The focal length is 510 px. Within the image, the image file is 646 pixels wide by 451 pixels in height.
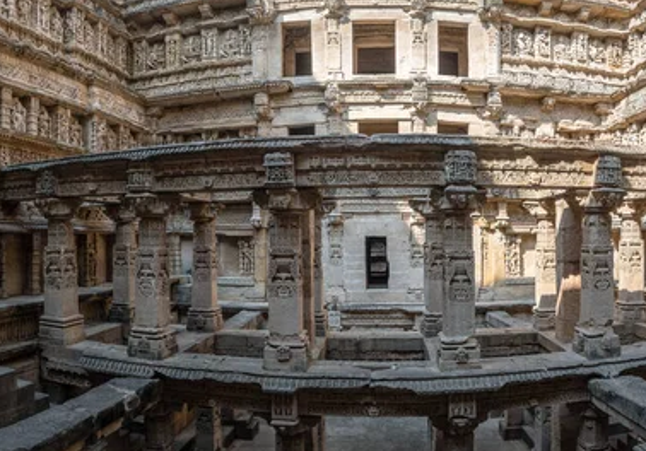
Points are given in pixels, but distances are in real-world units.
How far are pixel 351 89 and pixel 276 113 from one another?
9.04 feet

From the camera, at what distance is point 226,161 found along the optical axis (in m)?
9.00

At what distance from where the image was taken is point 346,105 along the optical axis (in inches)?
672

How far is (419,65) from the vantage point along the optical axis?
1687 cm

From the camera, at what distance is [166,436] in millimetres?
8963

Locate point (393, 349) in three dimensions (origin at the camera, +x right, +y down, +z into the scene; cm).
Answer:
(158, 272, 1124)

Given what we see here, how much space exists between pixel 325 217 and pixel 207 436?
8.11 metres

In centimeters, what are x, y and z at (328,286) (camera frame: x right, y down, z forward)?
(23, 197, 1684)

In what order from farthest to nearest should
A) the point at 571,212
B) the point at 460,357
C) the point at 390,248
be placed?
the point at 390,248, the point at 571,212, the point at 460,357

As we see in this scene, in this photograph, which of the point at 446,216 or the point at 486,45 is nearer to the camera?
the point at 446,216

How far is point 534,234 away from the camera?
17399mm

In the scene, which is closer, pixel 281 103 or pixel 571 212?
pixel 571 212

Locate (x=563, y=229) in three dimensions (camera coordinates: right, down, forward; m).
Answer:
(5.11, 0.09, 10.53)

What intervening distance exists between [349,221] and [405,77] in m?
5.14

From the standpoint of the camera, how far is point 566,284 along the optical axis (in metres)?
10.5

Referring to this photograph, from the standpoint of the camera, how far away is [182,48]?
750 inches

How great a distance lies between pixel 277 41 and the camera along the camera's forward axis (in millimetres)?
17575

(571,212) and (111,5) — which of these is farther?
(111,5)

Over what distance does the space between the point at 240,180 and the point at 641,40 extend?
54.8ft

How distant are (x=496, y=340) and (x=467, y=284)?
131 inches

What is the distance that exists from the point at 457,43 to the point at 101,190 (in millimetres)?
14475

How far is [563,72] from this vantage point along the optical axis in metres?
17.8

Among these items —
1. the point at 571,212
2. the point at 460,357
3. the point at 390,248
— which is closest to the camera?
the point at 460,357
